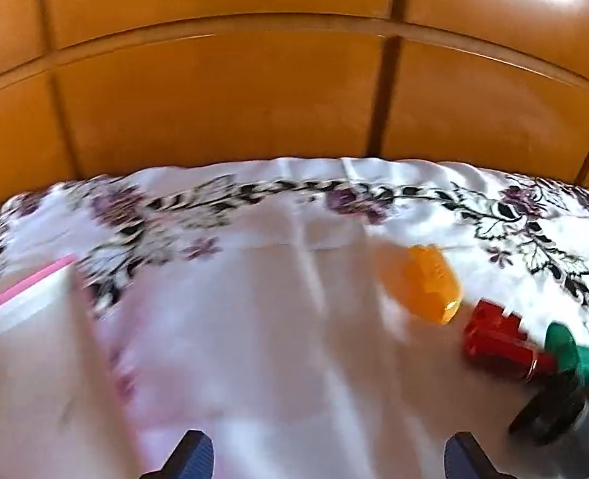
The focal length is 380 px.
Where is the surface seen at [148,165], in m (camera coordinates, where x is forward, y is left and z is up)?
(0.449, 0.182, 0.100)

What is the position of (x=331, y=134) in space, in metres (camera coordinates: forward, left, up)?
(0.459, -0.043, 0.132)

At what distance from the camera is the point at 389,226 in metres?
0.332

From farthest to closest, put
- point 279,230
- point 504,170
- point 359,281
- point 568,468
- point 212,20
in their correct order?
point 504,170 > point 212,20 > point 279,230 > point 359,281 > point 568,468

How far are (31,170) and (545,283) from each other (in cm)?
60.5

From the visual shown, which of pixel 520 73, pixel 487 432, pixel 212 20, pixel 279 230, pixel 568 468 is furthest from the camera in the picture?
pixel 520 73

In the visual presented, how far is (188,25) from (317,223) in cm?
26.0

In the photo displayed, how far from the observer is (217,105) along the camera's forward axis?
0.416 m

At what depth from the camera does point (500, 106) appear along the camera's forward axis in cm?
44.0

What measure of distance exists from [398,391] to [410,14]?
39.1cm

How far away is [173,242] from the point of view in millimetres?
302

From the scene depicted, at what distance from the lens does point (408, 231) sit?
12.96 inches

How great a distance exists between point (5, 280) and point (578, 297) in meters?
0.536

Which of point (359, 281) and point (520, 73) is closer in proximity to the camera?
point (359, 281)

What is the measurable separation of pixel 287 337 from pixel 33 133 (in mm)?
412

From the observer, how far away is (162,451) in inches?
6.72

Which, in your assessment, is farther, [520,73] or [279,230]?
[520,73]

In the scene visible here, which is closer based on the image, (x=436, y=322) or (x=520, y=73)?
(x=436, y=322)

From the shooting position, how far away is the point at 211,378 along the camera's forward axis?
209 millimetres

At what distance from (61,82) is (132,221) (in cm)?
21.4

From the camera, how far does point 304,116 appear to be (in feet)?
1.443

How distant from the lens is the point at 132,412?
188 mm

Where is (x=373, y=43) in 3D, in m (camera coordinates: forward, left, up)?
(0.386, -0.082, 0.230)
